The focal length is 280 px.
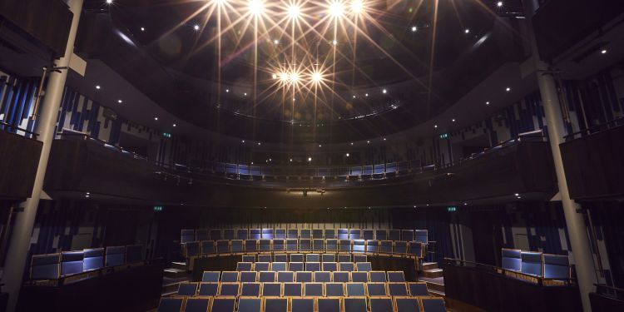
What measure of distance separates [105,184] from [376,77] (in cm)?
1076

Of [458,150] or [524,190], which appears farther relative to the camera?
[458,150]

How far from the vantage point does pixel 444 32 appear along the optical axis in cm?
966

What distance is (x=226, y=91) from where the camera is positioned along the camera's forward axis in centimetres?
1341

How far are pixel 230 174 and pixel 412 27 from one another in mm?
9154

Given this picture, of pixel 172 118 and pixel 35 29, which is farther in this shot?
pixel 172 118

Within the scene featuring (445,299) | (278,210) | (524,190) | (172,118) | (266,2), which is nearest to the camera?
(524,190)

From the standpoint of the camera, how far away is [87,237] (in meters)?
7.81

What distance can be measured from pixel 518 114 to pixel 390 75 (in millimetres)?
5598

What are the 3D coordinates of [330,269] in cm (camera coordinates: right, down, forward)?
(49, 299, 729)

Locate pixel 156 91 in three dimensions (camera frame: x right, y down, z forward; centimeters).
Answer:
(-465, -191, 827)

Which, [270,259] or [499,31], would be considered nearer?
[499,31]

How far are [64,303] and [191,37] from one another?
9363mm

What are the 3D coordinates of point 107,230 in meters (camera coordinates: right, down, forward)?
(-6.29, 2.28, 8.54)

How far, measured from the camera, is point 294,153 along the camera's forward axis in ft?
48.2

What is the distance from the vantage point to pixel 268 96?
13703 millimetres

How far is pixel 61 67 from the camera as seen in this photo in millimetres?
5273

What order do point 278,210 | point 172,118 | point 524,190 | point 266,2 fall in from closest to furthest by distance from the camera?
point 524,190, point 266,2, point 172,118, point 278,210

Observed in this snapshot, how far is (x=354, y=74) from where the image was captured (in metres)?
12.7

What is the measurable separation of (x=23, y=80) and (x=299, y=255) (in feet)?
25.7

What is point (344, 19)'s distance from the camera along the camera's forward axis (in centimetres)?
1013

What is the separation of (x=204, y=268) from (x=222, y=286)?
3.24 metres

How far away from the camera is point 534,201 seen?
7156 millimetres
